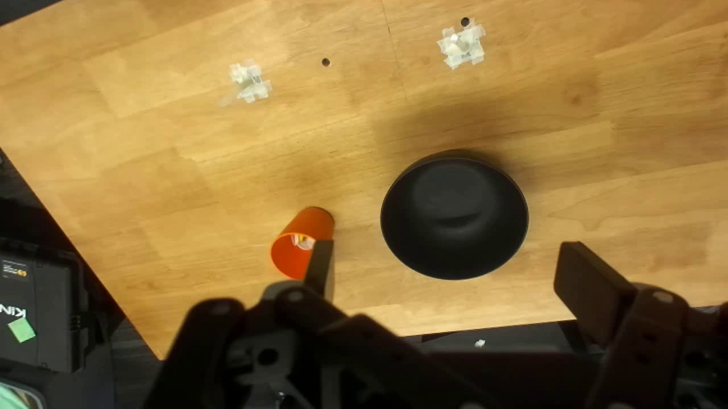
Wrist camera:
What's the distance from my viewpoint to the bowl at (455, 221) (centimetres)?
That's 55.8 centimetres.
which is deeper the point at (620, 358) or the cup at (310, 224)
That's the cup at (310, 224).
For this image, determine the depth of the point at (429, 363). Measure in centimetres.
I'd estimate 8.2 centimetres.
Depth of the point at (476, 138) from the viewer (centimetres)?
50.2 centimetres.
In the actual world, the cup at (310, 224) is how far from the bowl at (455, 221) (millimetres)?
roughly 192 millimetres
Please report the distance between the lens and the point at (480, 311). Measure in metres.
Estimated at 0.636 metres.
